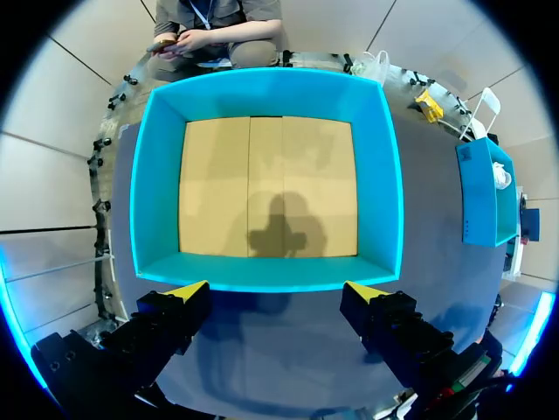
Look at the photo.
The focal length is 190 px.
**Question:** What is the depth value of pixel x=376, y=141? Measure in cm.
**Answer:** Around 24.7 centimetres

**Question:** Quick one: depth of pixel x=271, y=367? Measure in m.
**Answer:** Around 0.341 metres

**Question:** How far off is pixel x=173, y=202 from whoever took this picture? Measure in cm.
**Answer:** Around 31.7 centimetres

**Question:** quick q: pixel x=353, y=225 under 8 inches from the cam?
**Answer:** No

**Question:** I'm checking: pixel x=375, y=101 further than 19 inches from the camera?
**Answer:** No

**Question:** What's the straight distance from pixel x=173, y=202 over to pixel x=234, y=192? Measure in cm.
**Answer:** Around 12.4 centimetres

